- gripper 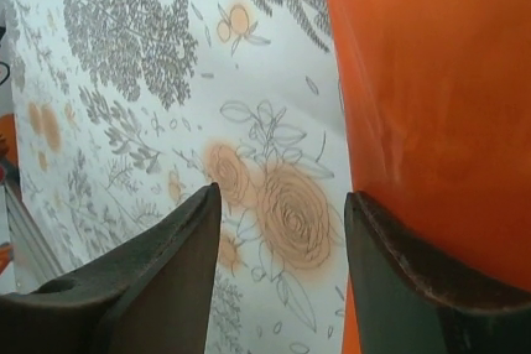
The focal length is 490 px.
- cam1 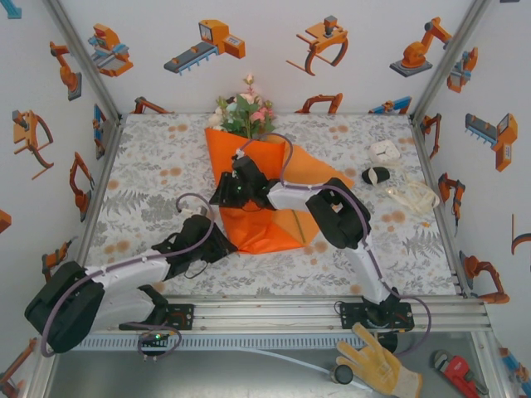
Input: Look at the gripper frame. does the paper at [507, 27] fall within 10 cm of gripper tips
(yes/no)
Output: yes
